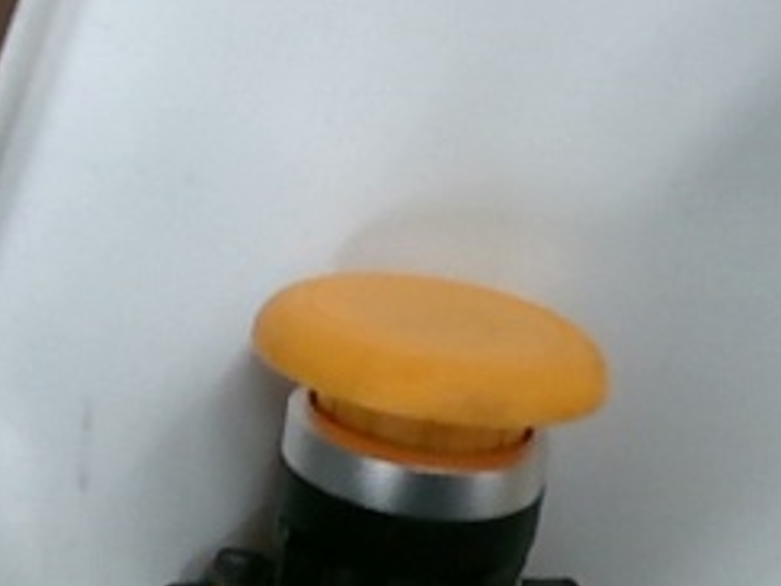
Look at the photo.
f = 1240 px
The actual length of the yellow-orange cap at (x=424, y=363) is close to 3.7 cm.
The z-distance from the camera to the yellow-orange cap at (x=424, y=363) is 12.2 cm.
